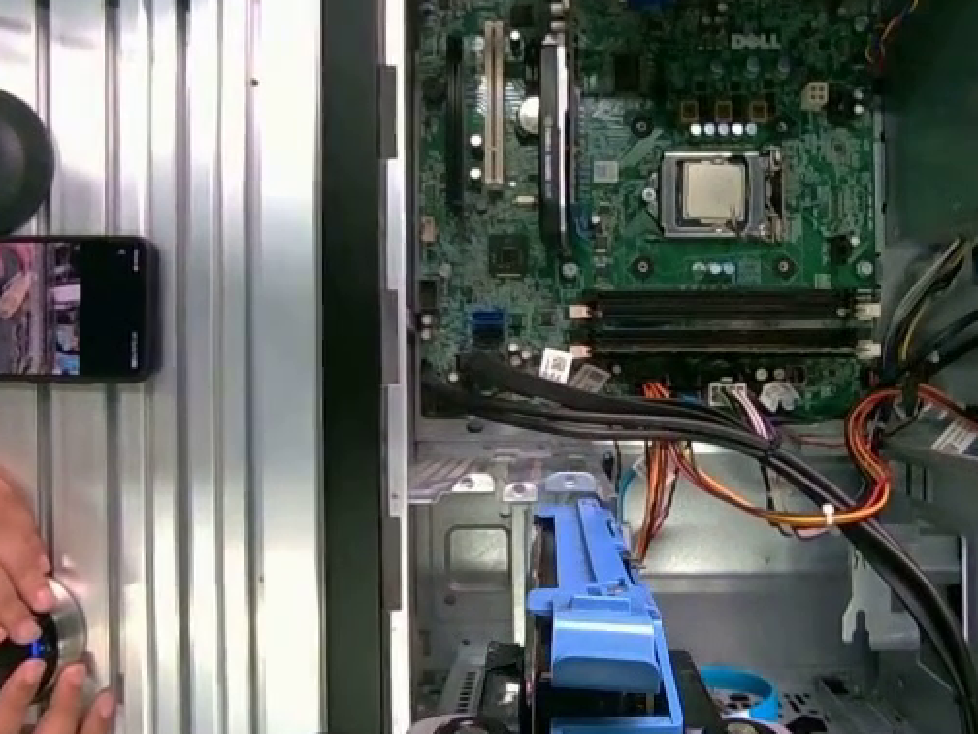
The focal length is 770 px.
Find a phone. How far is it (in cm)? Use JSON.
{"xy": [43, 309], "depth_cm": 41.3}
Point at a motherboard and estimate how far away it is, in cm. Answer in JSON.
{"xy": [647, 142], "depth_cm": 40.6}
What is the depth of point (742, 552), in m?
0.422
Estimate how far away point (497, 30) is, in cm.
39.7
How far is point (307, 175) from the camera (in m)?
0.425
